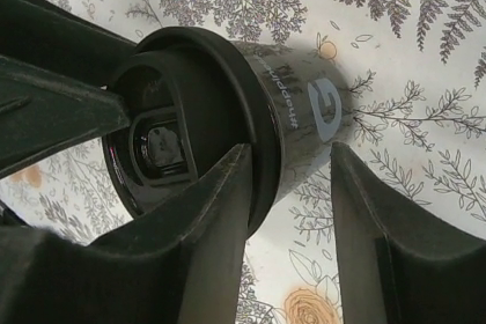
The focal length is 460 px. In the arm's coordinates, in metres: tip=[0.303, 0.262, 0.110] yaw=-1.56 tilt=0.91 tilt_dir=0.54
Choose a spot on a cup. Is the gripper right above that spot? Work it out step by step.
Cup: pixel (272, 104)
Spot straight below the gripper: (398, 114)
Offset right in the image ≈ -0.016 m
Offset up in the image ≈ 0.014 m
Image right, in the arm's axes = (cos(yaw), sin(yaw)) = (cos(-1.56), sin(-1.56)) = (0.011, -1.000)
Image up, in the arm's axes = (-sin(yaw), cos(yaw)) = (1.000, 0.011)
Move = offset right × image right + offset up × image up = -0.016 × (0.011, -1.000) + 0.014 × (1.000, 0.011) = (0.014, 0.016) m
New position = tip + move = (0.303, 0.262) + (0.014, 0.016) = (0.317, 0.278) m
Length of the move = √(0.014² + 0.016²) = 0.021 m
Lined up (within 0.02 m)? 0.021 ≥ 0.02, so no
